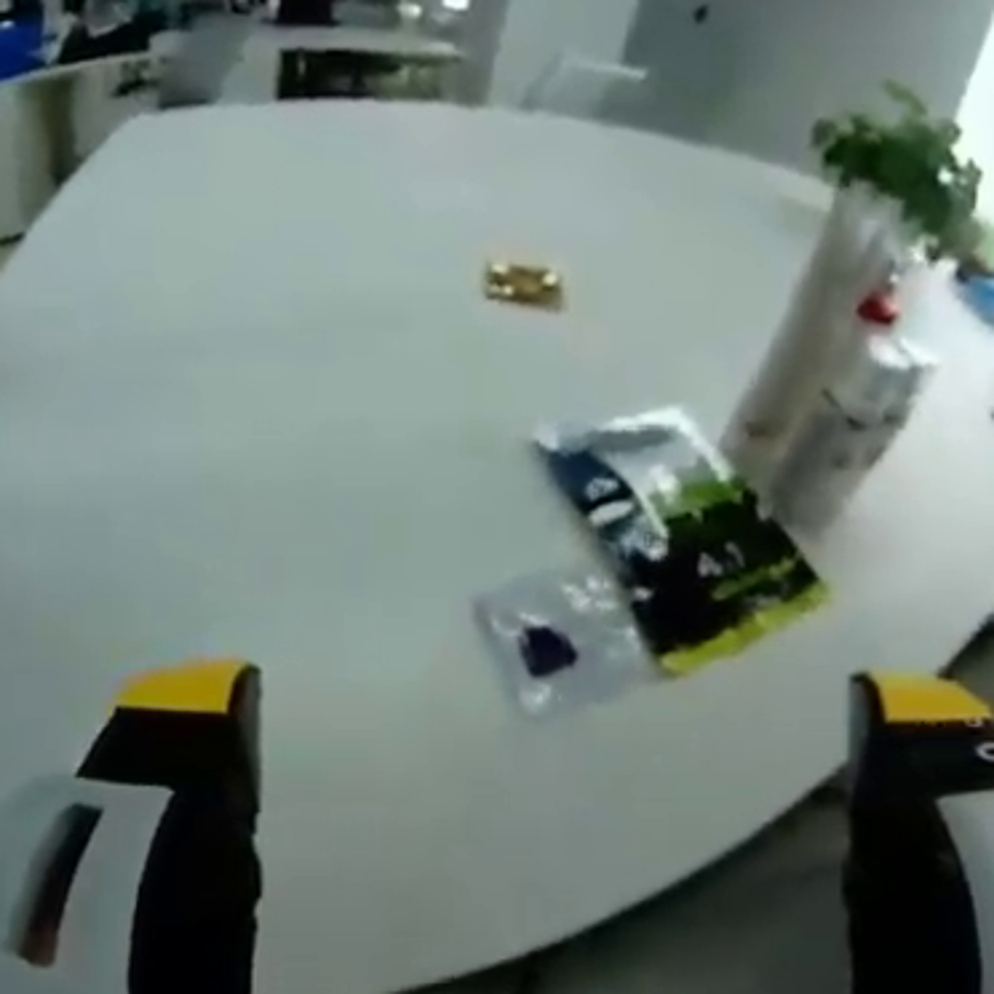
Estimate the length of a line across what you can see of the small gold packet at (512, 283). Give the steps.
Physical size ≈ 6.7 cm
Edge pixels: (484, 281), (561, 288)
Size in pixels = √((561 - 484)² + (288 - 281)²) = 77 px
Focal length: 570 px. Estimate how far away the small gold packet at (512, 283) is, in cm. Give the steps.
Distance = focal length × physical size / size in pixels = 570 × 6.7 / 77 = 49.6 cm
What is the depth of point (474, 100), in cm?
262.8
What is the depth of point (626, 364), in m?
0.419
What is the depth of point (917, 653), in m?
0.270
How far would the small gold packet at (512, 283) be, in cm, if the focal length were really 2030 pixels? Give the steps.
Distance = focal length × physical size / size in pixels = 2030 × 6.7 / 77 = 176.6 cm
